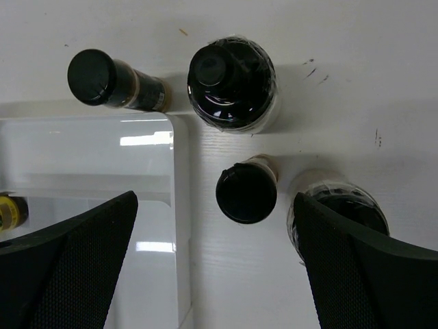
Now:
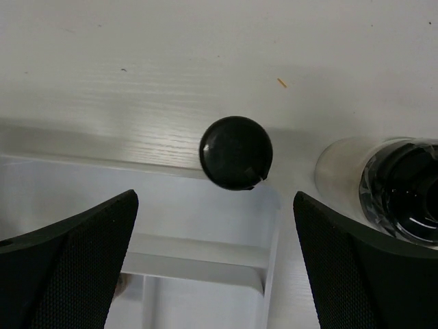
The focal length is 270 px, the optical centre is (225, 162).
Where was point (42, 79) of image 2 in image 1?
[13, 62]
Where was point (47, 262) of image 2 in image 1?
on the gripper
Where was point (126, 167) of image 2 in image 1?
[75, 121]
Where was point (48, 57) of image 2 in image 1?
[14, 45]
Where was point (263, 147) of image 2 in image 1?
[105, 68]
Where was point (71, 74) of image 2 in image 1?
[31, 55]
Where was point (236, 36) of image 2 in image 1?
[142, 0]
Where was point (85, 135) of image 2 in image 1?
[46, 101]
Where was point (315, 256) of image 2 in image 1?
on the gripper
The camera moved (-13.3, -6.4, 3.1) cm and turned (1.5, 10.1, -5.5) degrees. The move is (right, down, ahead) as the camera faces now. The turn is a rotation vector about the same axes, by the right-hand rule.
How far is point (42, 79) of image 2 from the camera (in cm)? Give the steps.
In image 1: (13, 62)
Lens distortion: small
Corrected for the turn = (13, 62) rotated by (-1.5, -10.1, 5.5) degrees = (-61, 28)
Disparity in x = -61 - 42 = -103 px
Pixels from centre = -61 - 225 = -286 px
Depth = (focal length * move right - pixels from centre * move ahead) / disparity = (270 * (-13.3) - (-286) * 3.1) / (-103) = (-3591 - (-886.6)) / (-103) = -2704.4 / (-103) = 26.3 cm
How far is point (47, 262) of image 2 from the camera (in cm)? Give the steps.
In image 1: it moves with the camera, so can't triangulate
Depth ≈ 7.5 cm
